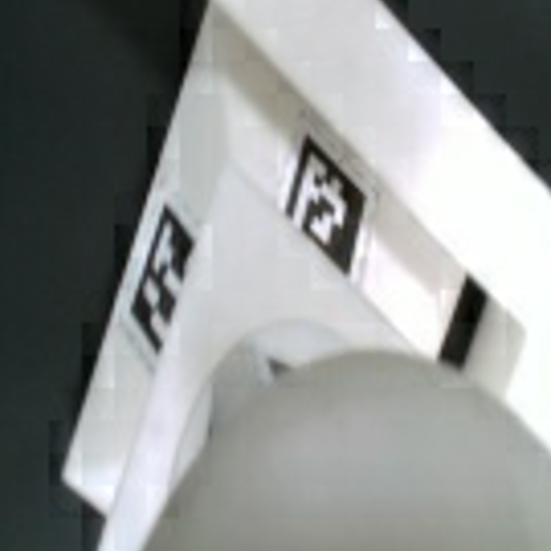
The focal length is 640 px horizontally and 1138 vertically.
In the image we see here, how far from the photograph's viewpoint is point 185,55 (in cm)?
18.4

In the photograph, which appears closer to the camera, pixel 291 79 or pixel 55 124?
pixel 291 79

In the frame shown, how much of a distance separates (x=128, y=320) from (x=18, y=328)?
3.5cm

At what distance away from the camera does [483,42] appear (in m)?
0.19

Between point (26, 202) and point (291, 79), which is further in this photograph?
point (26, 202)

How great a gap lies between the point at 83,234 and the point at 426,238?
0.319 feet

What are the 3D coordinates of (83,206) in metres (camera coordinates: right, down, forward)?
(-0.054, -0.011, 0.187)

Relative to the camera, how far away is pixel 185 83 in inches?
6.93

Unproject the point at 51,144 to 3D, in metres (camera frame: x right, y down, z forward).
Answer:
(-0.062, -0.020, 0.185)

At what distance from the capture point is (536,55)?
0.19m

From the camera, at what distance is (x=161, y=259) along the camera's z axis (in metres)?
0.17

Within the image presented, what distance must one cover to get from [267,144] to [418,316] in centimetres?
5.2

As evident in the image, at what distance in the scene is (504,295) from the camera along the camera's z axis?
0.16 metres

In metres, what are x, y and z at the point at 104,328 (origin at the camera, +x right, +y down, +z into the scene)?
(-0.049, 0.009, 0.190)

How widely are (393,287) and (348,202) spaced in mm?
20

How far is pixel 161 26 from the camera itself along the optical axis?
18.3 cm

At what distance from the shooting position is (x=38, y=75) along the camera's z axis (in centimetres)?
18.3

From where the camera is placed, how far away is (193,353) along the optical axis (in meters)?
0.13

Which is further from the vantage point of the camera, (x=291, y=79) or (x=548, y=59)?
(x=548, y=59)

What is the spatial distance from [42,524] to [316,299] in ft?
0.36
